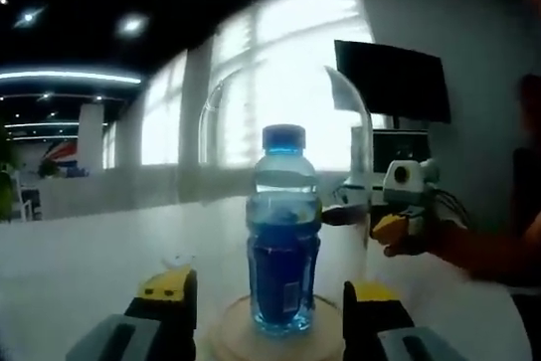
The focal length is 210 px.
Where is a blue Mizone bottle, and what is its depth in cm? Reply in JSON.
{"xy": [283, 209], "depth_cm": 16.5}
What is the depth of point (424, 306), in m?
0.214
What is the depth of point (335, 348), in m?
0.159
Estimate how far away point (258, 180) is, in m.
0.177
